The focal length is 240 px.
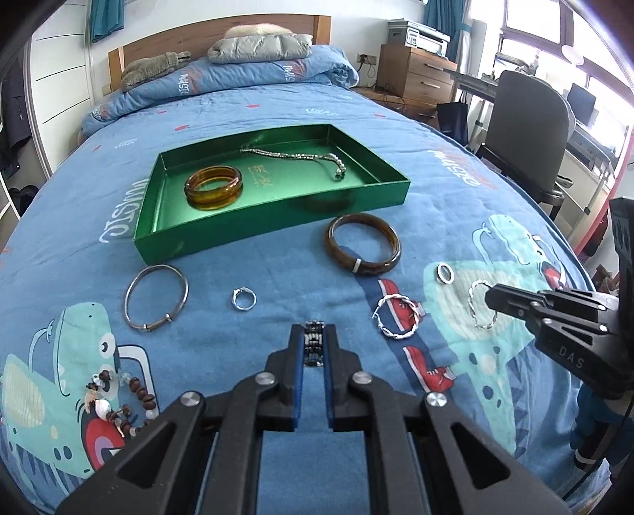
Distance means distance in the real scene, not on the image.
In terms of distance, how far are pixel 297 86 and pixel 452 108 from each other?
1122 mm

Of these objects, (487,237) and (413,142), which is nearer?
(487,237)

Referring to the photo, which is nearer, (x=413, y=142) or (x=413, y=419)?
(x=413, y=419)

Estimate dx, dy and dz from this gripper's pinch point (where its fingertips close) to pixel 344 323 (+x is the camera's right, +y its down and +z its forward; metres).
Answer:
(0.024, 0.008, 0.051)

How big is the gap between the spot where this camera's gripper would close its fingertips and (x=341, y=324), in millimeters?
55

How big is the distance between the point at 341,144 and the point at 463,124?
5.259 ft

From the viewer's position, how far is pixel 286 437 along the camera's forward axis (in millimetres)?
129

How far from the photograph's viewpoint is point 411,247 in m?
0.24

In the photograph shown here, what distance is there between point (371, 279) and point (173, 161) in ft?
1.14

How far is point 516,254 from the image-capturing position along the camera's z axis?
0.25 m

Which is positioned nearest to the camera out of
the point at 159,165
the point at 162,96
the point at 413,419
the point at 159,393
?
the point at 413,419

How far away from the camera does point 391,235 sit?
0.23 metres

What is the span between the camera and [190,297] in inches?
7.38

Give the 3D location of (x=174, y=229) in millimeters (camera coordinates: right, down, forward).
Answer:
(-121, -32, 186)

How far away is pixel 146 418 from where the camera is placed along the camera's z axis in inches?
4.79

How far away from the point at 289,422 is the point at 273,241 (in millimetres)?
181

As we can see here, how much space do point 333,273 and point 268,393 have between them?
143mm

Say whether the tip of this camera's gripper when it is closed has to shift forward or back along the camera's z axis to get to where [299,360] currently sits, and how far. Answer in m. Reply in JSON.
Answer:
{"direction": "back", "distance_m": 0.039}

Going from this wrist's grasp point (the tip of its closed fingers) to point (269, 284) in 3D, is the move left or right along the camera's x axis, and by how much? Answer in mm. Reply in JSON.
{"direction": "left", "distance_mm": 36}

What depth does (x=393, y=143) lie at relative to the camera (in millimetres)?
442

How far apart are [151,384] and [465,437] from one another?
19.6 cm

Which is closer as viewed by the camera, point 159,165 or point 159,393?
point 159,393

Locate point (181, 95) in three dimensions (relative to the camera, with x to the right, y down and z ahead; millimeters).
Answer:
(-662, -859, 859)

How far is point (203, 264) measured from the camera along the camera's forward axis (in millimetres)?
208

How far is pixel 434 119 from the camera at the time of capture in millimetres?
1496

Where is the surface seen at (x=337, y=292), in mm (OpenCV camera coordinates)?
(19, 21, 196)

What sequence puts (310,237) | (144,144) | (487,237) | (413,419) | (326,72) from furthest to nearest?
1. (326,72)
2. (144,144)
3. (487,237)
4. (310,237)
5. (413,419)
